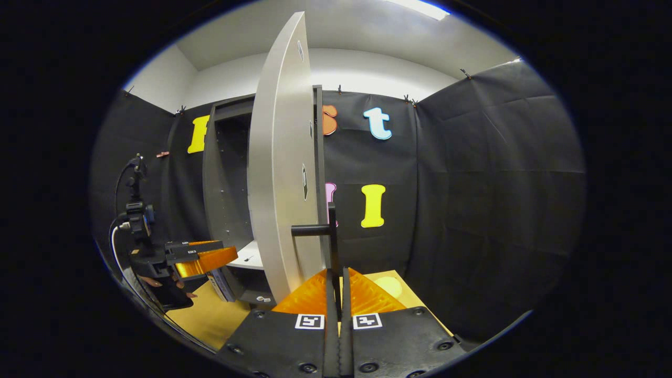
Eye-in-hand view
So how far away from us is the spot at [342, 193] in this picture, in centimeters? 104.0 cm.
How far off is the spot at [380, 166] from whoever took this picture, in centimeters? 106.0 cm.
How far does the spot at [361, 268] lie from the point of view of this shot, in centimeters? 109.7 cm.
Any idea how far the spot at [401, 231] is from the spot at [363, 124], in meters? 0.893 m.
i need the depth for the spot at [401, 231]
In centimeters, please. 112.0 cm.
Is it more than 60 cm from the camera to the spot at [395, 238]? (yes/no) Yes.
